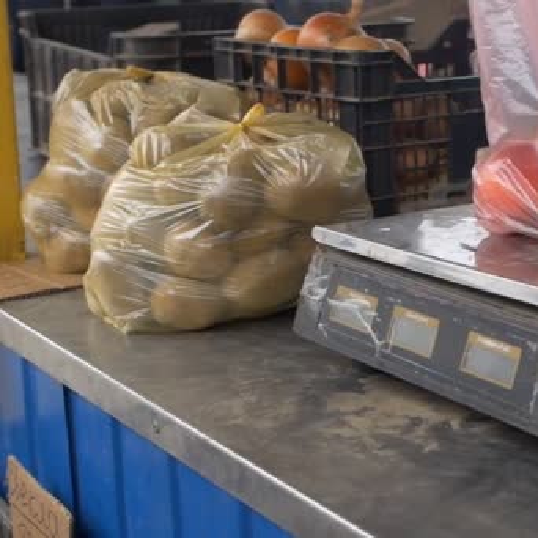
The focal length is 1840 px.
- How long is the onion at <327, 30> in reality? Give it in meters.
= 0.07
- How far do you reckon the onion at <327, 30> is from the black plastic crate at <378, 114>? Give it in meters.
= 0.14
